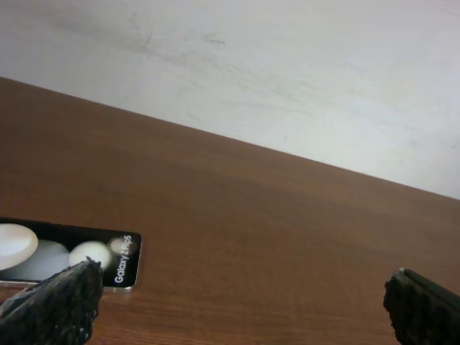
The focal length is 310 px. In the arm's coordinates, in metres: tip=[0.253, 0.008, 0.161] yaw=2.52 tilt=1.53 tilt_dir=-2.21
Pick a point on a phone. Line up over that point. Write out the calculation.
Phone: pixel (4, 252)
Spot straight below the gripper: below the picture
Gap right in the picture ≈ -0.172 m
Gap up in the picture ≈ 0.133 m
Picture right, in the arm's axes = (cos(yaw), sin(yaw)) = (cos(2.52), sin(2.52)) = (-0.813, 0.582)
Picture up, in the arm's axes = (-sin(yaw), cos(yaw)) = (-0.582, -0.813)
Move = gap right * picture right + gap up * picture up = -0.172 * (-0.813, 0.582) + 0.133 * (-0.582, -0.813) = (0.062, -0.208) m
Goal = tip + move = (0.253, 0.008) + (0.062, -0.208) = (0.315, -0.200) m
Length of the move = sqrt(0.062^2 + (-0.208)^2) = 0.217 m
Lined up before moving (within 0.02 m)? 0.217 >= 0.02, so no
